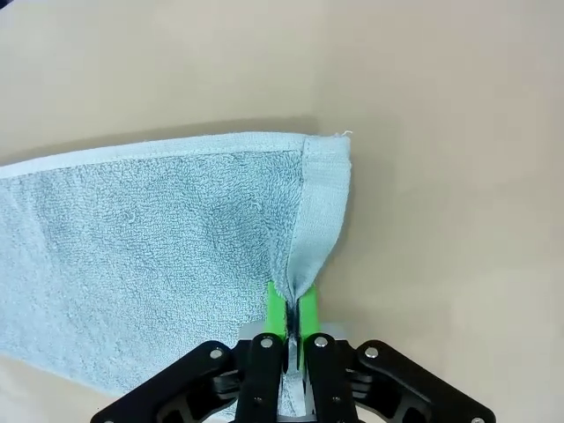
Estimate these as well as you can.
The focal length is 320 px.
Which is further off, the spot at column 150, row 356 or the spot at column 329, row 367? spot at column 150, row 356
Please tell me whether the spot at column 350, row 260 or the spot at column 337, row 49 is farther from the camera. spot at column 350, row 260
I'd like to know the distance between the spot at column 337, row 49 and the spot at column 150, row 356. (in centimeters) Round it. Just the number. 19
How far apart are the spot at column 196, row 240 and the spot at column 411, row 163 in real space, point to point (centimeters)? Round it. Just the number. 10
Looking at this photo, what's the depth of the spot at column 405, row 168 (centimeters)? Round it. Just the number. 14
